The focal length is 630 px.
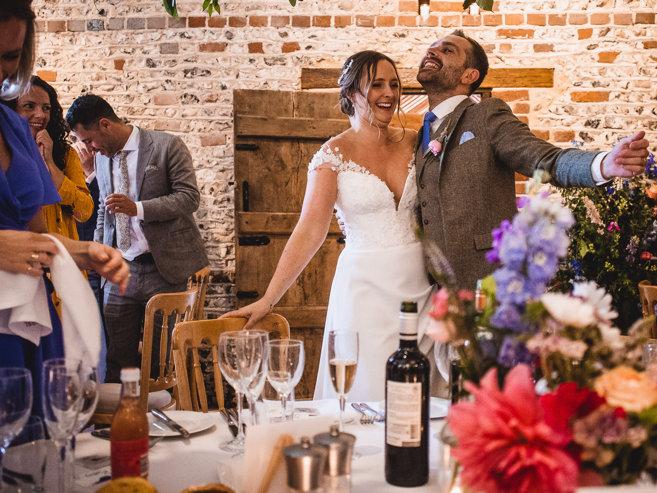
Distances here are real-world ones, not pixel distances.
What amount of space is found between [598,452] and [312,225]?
1.80 m

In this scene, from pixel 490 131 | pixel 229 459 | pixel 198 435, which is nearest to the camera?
pixel 229 459

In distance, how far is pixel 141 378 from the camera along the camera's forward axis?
274 cm

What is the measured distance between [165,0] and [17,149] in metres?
0.52

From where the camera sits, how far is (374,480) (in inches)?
44.3

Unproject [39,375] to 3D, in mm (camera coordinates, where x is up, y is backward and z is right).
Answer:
(-289, -1493, -648)

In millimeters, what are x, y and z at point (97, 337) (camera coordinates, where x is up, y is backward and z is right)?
(-180, -1314, -460)

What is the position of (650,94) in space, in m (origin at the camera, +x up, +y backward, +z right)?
(0.94, -3.72, 1.99)

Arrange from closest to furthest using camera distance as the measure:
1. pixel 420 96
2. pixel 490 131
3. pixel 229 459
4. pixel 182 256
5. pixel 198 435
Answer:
pixel 229 459 < pixel 198 435 < pixel 490 131 < pixel 182 256 < pixel 420 96

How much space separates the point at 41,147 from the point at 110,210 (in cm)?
58

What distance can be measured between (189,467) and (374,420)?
1.44 feet

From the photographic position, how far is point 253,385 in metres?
1.26

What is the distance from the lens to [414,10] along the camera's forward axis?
12.6 ft

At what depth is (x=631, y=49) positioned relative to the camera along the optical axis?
12.1 feet

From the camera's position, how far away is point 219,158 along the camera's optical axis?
410cm

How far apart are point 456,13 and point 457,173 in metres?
1.97

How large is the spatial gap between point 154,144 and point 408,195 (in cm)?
189

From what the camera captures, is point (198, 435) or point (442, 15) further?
point (442, 15)

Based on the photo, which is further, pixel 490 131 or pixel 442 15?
pixel 442 15

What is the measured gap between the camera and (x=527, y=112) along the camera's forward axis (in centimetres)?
381

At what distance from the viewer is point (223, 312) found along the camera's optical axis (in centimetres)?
414

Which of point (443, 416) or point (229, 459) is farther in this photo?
point (443, 416)

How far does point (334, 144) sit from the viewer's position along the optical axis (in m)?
2.51
